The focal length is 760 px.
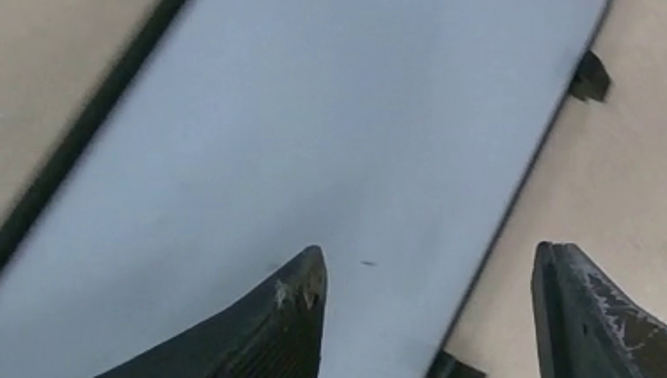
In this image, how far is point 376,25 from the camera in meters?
0.24

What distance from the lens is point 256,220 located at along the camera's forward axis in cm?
22.8

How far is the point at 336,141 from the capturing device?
9.55 inches

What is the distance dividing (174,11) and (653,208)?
281 millimetres

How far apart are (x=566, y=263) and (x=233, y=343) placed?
62 mm

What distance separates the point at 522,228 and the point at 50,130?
22.8 centimetres

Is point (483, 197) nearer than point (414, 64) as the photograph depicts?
No

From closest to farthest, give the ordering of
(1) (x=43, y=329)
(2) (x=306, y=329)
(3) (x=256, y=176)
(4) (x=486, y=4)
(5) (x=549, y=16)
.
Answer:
(2) (x=306, y=329)
(1) (x=43, y=329)
(3) (x=256, y=176)
(4) (x=486, y=4)
(5) (x=549, y=16)

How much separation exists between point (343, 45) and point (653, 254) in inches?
8.92

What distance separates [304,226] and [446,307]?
4.36 inches

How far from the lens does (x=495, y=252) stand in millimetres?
372

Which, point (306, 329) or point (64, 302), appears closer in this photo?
point (306, 329)

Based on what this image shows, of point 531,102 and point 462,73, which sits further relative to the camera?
point 531,102

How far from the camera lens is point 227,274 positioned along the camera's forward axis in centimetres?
22.7

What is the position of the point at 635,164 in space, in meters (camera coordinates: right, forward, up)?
(0.158, 0.380, 0.012)

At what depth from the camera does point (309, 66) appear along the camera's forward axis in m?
0.22

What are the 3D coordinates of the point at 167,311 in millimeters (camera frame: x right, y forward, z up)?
(-42, 216, -32)

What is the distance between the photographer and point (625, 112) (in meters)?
0.38

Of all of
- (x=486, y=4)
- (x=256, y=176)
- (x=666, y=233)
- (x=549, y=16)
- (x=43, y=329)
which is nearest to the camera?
(x=43, y=329)

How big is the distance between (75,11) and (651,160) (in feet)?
0.98

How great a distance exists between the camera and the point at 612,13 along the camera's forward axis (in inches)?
15.54

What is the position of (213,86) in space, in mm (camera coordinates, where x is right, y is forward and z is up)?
(-29, 202, 26)

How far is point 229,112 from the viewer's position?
0.21 meters
